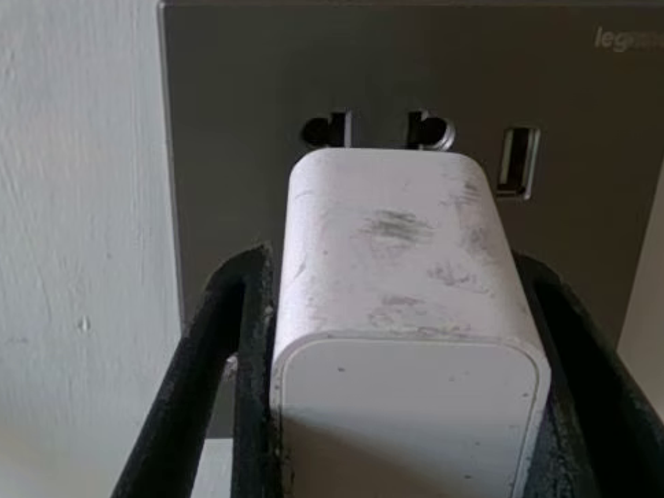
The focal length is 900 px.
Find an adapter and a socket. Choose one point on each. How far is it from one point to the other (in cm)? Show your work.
Adapter: pixel (404, 358), depth ≈ 9.3 cm
Socket: pixel (594, 85), depth ≈ 15.3 cm
Gap in the image plane ≈ 5.9 cm
Depth gap = 15.3 - 9.3 = 6.0 cm
Straight-line distance = √(gap in the image plane² + depth gap²) = √(5.9² + 6.0²) = 8.4 cm
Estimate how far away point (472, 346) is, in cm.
9.3
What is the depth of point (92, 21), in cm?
15.1
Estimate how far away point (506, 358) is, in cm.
9.3
